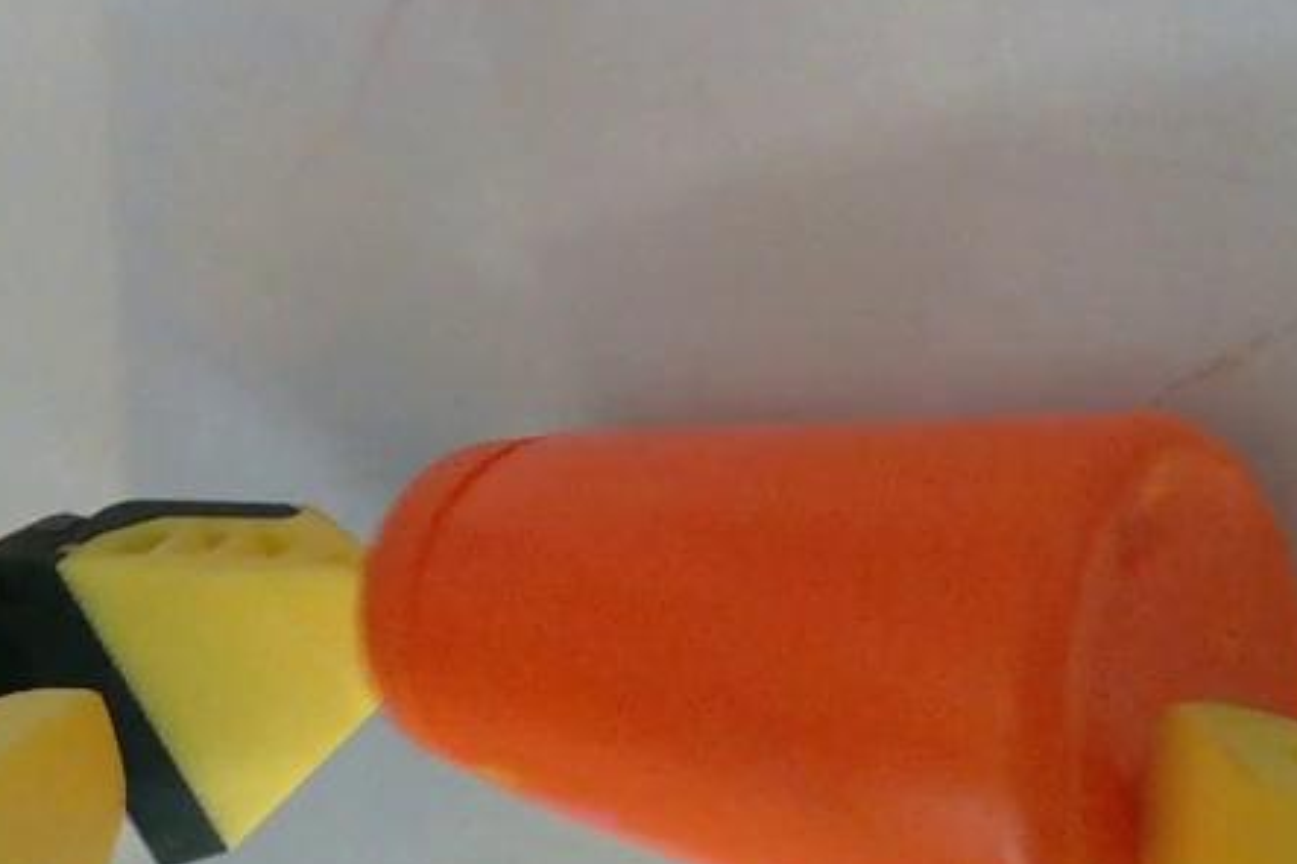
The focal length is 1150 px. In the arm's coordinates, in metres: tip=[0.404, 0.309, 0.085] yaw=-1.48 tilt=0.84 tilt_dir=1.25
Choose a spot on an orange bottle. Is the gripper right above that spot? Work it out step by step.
Orange bottle: pixel (862, 666)
Where the gripper would land: (762, 687)
Offset right in the image: about 0.011 m
Offset up in the image: about 0.005 m
Image right, in the arm's axes = (cos(yaw), sin(yaw)) = (cos(-1.48), sin(-1.48)) = (0.091, -0.996)
Image up, in the arm's axes = (-sin(yaw), cos(yaw)) = (0.996, 0.091)
Move = offset right * image right + offset up * image up = 0.011 * (0.091, -0.996) + 0.005 * (0.996, 0.091) = (0.006, -0.011) m
Goal = tip + move = (0.404, 0.309) + (0.006, -0.011) = (0.410, 0.298) m
Distance to move = sqrt(0.006^2 + (-0.011)^2) = 0.013 m
Lined up (within 0.02 m)? 0.013 < 0.02, so yes
